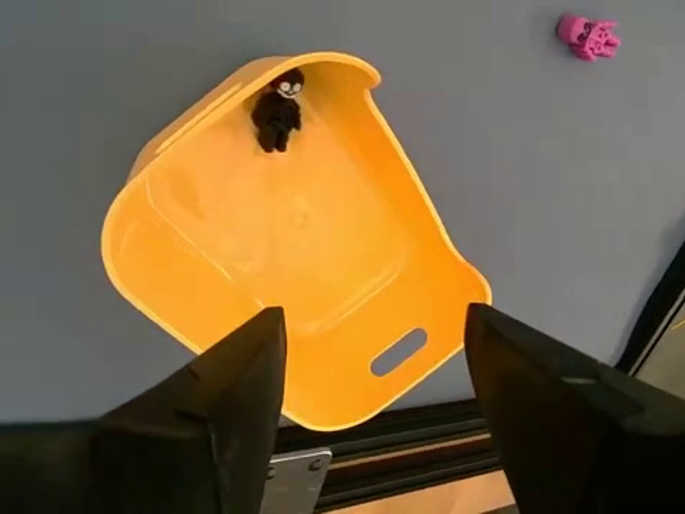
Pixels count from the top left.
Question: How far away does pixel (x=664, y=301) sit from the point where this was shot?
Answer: 14.9 inches

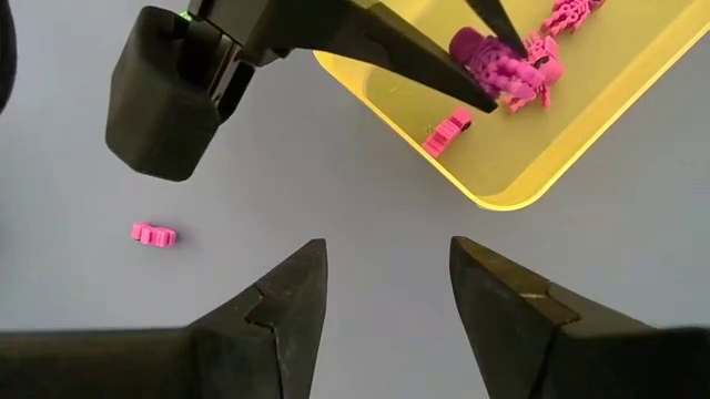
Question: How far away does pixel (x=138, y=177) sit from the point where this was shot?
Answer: 10.4 inches

